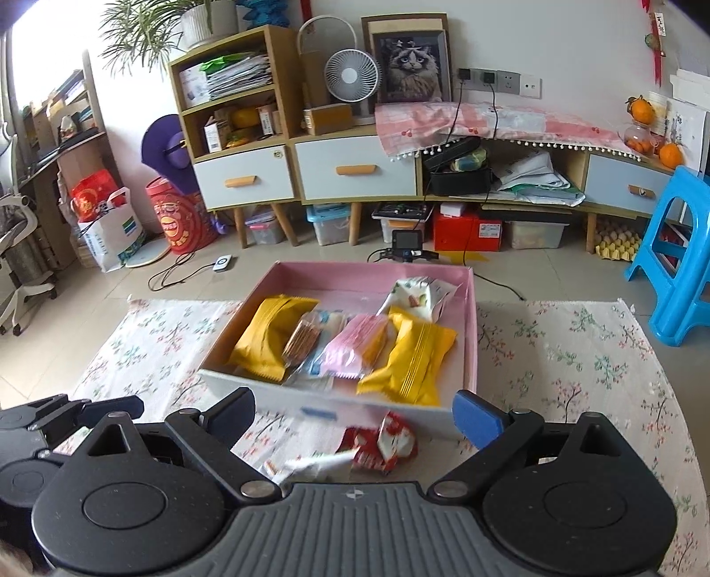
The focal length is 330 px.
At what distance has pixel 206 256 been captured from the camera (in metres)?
1.248

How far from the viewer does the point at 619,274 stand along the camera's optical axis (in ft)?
2.864

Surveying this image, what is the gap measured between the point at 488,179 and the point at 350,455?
2.991 ft

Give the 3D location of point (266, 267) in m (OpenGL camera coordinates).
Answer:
(-0.319, 0.164, -1.126)

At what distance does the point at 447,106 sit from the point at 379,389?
930mm

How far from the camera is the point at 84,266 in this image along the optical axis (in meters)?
1.468

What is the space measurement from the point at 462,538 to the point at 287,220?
1.189 meters

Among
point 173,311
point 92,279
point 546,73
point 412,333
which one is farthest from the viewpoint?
point 92,279

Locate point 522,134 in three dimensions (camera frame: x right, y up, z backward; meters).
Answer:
(0.476, 0.518, -0.761)

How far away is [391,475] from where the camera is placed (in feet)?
0.786

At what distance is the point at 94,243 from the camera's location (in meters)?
1.229

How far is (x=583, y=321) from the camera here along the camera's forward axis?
1.097 feet

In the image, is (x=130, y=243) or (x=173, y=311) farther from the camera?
(x=130, y=243)

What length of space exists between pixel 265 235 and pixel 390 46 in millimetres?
843

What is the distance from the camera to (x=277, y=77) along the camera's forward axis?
765 millimetres

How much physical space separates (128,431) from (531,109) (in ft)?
3.997

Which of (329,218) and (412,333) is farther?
(329,218)

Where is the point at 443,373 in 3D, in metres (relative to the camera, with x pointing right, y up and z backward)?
(0.084, -0.057, -0.308)

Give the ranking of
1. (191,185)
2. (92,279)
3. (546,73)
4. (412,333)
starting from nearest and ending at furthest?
1. (412,333)
2. (546,73)
3. (191,185)
4. (92,279)

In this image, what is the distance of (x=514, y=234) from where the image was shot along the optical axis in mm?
990

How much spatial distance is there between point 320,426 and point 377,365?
0.075 meters

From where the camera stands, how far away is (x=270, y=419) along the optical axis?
0.296 meters

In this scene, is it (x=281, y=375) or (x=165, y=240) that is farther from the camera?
(x=165, y=240)
